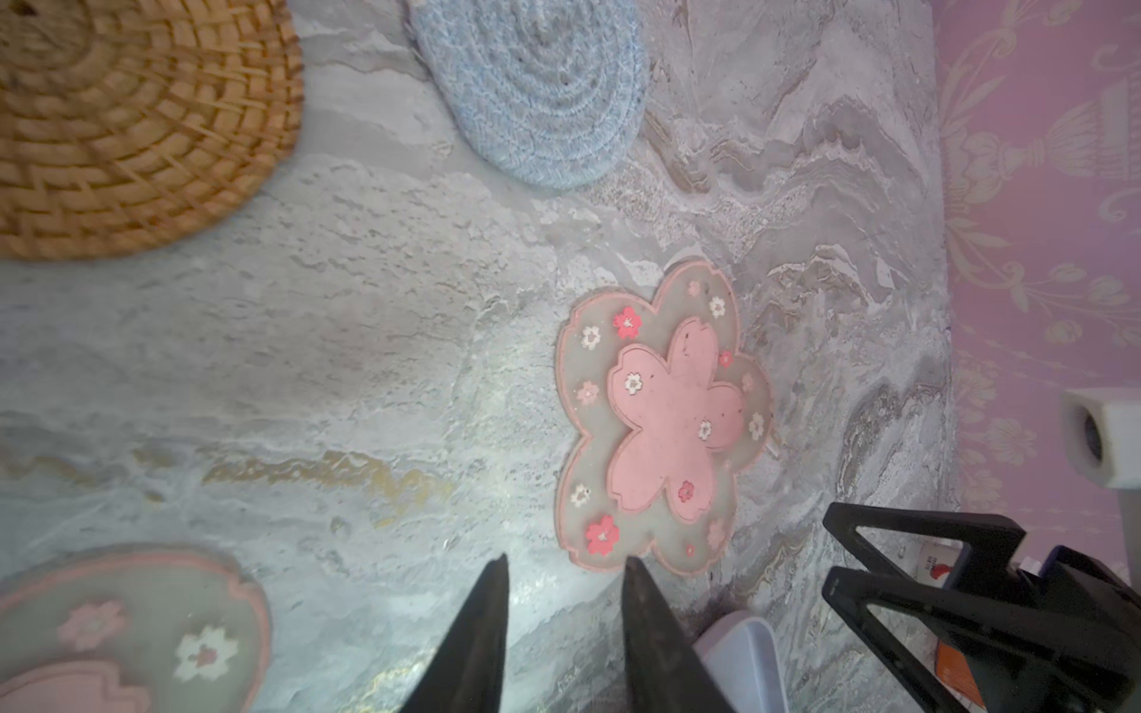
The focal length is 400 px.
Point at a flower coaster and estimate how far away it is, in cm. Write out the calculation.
Position in the image: (667, 399)
Opposite edges: (664, 280), (664, 565)
Size in pixels = 565 - 280 = 285 px
Real size ≈ 13.5 cm
Depth = focal length * real size / size in pixels = 400 * 13.5 / 285 = 18.9 cm
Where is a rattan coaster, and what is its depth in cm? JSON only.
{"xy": [152, 95], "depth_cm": 10.2}
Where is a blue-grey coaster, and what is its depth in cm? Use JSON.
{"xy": [536, 65], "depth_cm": 15.5}
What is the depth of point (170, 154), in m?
0.104
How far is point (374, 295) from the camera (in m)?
0.134
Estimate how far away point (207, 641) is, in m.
0.112
